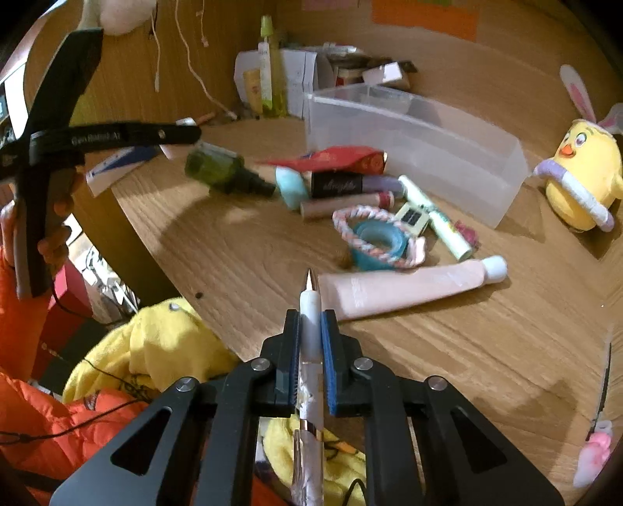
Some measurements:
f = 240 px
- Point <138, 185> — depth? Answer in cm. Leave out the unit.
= 27.2
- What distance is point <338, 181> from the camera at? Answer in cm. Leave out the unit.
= 19.9
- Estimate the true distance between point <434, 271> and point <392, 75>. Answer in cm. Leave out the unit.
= 36.7
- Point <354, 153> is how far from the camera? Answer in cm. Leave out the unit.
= 20.3
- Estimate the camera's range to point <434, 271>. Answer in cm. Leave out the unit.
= 14.5
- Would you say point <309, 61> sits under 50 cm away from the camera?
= yes
